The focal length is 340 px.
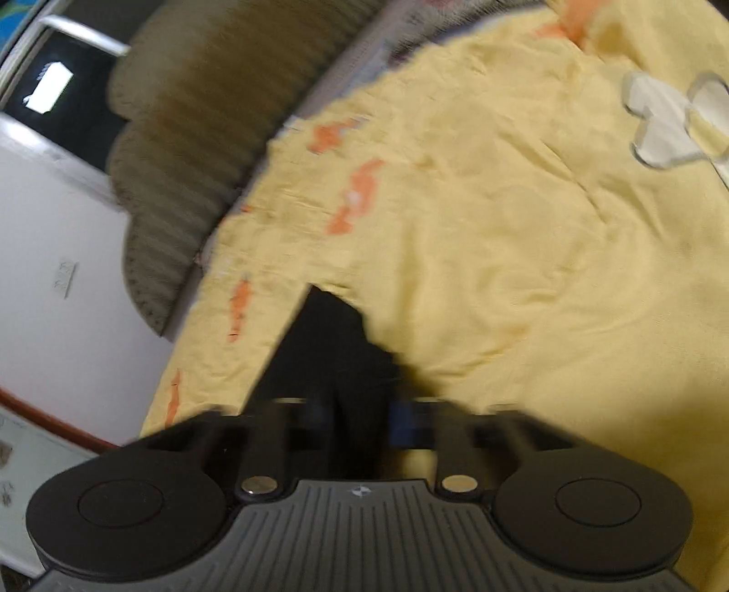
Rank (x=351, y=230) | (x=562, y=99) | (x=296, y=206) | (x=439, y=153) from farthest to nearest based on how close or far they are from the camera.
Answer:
(x=296, y=206) > (x=351, y=230) > (x=439, y=153) > (x=562, y=99)

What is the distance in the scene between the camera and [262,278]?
32.2 centimetres

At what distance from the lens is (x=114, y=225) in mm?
1064

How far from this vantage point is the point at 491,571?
34 millimetres

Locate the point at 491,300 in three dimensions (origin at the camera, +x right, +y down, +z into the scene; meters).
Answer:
(0.048, -0.002, 0.121)

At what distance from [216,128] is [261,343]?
1.188 metres

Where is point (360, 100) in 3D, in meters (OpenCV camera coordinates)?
(-0.005, -0.273, 0.396)

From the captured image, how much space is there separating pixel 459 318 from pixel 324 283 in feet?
0.351

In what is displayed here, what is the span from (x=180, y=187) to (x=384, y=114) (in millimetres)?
1112

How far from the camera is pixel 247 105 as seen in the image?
43.32 inches

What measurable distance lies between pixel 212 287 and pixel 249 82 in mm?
1002

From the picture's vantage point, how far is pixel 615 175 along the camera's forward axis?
94 mm

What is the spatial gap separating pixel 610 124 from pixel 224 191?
1315 mm

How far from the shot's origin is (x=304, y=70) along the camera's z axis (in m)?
1.130

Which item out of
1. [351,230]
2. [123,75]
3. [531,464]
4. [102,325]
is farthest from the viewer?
[102,325]

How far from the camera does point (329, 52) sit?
113.7cm

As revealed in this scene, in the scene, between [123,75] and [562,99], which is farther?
[123,75]

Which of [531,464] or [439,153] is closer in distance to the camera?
[531,464]

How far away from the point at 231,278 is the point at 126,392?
1.312 metres

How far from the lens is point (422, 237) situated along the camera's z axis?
16.5 cm

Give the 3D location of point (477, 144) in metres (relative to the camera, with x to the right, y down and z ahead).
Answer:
(0.061, -0.087, 0.163)

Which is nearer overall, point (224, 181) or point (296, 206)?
point (296, 206)

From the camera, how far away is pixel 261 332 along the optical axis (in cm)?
26.7
